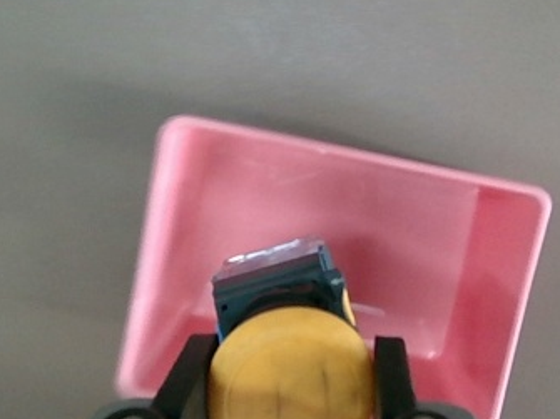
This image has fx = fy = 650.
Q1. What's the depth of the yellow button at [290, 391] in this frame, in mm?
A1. 148

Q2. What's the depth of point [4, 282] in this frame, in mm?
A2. 322

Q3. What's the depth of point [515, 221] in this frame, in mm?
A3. 250

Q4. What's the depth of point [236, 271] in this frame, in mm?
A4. 208

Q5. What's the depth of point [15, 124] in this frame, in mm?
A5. 306

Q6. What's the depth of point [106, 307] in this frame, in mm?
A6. 321

